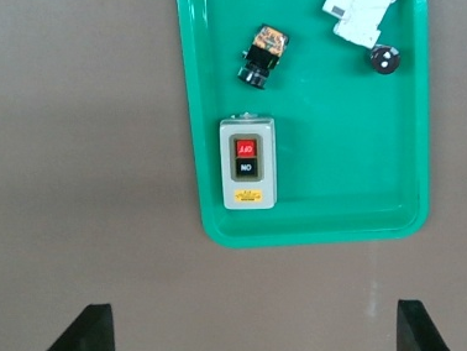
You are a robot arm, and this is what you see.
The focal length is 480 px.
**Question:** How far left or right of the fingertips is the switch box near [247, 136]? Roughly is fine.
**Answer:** 3 centimetres left.

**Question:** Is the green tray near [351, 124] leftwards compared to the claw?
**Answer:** No.

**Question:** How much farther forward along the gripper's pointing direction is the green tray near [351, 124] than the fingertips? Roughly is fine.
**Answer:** 40 centimetres.

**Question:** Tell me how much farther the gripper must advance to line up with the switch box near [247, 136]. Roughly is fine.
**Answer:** 35 centimetres.

